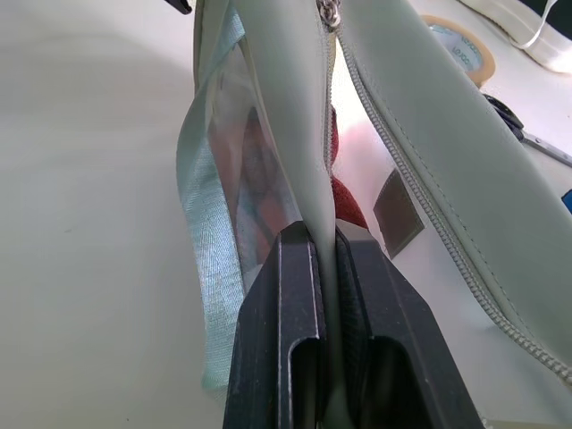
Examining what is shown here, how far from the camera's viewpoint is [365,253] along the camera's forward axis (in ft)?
0.235

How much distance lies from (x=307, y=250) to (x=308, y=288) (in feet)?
0.033

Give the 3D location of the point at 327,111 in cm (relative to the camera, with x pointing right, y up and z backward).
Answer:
(1.2, 2.7, -9.2)

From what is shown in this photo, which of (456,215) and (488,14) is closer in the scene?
(456,215)

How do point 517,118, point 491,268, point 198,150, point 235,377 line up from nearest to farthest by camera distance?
point 235,377 < point 491,268 < point 198,150 < point 517,118

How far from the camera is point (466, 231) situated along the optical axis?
0.302ft

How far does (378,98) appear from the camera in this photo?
0.108 meters

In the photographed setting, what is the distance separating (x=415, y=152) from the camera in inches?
3.98

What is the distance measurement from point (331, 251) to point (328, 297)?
10 mm

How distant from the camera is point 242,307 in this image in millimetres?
65

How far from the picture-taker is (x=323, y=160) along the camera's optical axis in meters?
0.086

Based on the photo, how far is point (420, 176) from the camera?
99 mm

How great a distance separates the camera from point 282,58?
0.298 feet

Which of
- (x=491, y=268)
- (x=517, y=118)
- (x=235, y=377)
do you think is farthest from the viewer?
(x=517, y=118)

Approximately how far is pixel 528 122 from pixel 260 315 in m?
0.477

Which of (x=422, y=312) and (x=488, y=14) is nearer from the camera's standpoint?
(x=422, y=312)

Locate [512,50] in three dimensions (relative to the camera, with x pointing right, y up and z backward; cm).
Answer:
(33.4, 23.7, -50.5)

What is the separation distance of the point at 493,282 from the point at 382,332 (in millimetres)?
48

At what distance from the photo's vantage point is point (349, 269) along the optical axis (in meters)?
0.069

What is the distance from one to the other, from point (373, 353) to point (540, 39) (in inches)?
23.50

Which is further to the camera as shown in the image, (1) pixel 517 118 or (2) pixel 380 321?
(1) pixel 517 118

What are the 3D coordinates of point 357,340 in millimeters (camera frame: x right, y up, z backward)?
(13, -22, -61)

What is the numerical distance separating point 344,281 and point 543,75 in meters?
0.592
